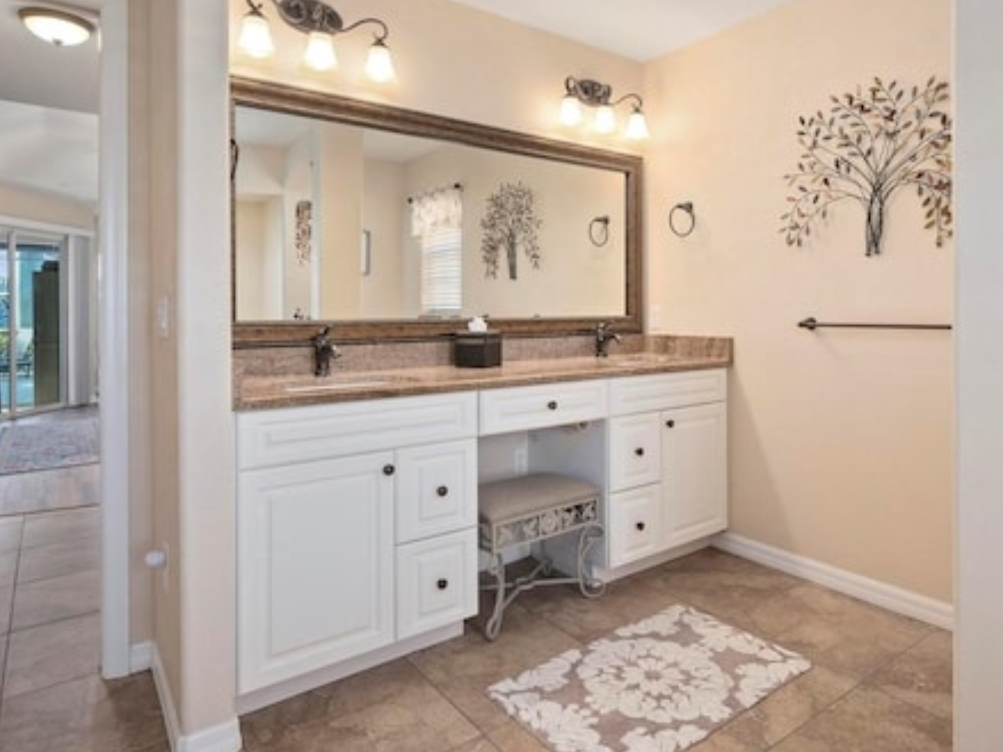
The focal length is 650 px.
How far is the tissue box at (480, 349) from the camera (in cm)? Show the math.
Edges: (451, 349), (502, 349)
Real span ≈ 21.6 cm
Span in pixels = 502 - 451 = 51 px
Distance = focal length · real span / span in pixels = 650 · 21.6 / 51 = 275.3 cm
